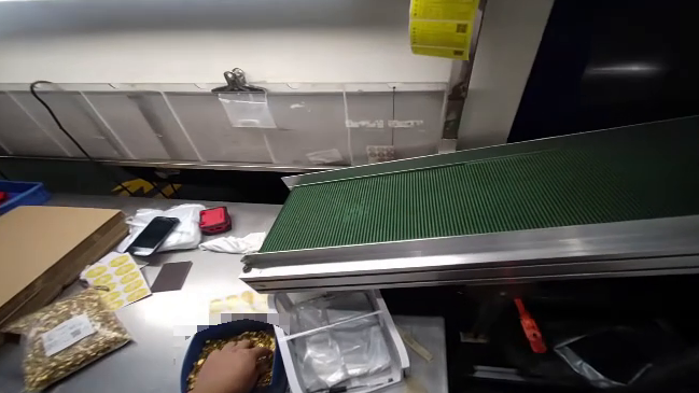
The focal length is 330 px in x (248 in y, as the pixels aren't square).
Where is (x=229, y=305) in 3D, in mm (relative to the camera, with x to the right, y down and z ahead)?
(-274, 333, 794)

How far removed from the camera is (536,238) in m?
0.468

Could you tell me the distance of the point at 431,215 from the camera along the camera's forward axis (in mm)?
702

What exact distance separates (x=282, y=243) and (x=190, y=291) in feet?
1.043

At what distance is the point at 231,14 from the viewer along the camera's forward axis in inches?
26.26

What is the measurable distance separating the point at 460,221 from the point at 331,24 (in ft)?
1.905

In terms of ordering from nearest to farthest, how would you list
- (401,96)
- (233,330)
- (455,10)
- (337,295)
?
(455,10) → (233,330) → (401,96) → (337,295)

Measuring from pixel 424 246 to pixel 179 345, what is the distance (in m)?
0.594

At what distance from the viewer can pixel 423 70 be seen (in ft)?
2.127

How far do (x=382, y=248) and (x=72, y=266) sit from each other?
85.3 cm

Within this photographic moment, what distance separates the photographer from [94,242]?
3.089ft

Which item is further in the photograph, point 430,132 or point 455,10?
point 430,132

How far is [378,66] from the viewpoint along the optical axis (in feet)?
2.194

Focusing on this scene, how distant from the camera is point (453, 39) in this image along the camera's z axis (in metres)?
0.472

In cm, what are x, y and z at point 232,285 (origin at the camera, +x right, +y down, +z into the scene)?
(-28.3, 28.8, 83.8)

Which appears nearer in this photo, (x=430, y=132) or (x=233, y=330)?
(x=233, y=330)

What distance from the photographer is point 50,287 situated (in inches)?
32.71

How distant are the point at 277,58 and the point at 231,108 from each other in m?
0.193

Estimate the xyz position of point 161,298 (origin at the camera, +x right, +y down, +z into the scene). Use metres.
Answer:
(-0.448, 0.322, 0.831)

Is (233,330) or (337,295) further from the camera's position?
(337,295)

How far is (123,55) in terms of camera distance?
0.785 meters

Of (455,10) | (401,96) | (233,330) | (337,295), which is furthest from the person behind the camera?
(337,295)

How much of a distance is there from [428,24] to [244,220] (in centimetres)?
84.4
